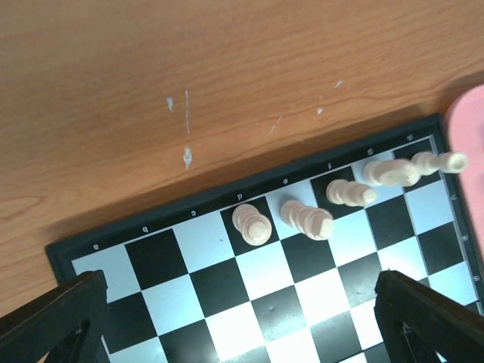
Q: what's the real distance the board at pixel (197, 295) to the pawn at pixel (342, 192)
1: 11 cm 2: 6 cm 3: 21 cm 4: 40 cm
A: 1
Q: which is nearer, the pawn at pixel (342, 192) or the pink tray at pixel (464, 117)
1: the pawn 2: the pink tray
A: 1
